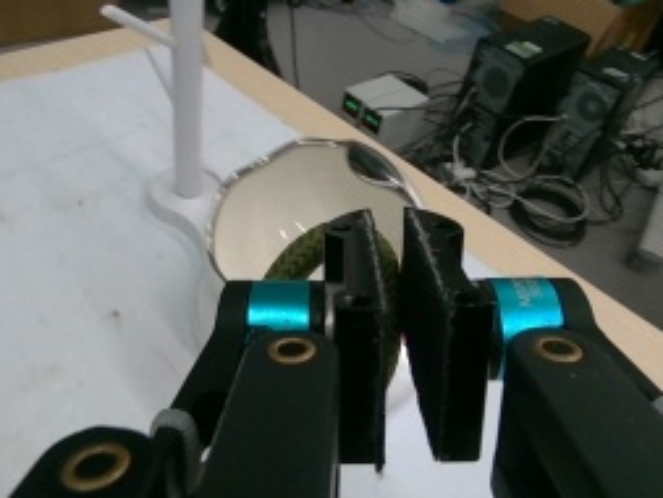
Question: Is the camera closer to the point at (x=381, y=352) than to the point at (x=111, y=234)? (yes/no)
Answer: Yes

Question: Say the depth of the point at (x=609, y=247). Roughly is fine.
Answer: 1552 millimetres

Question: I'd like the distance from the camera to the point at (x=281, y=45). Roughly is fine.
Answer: 2135 millimetres

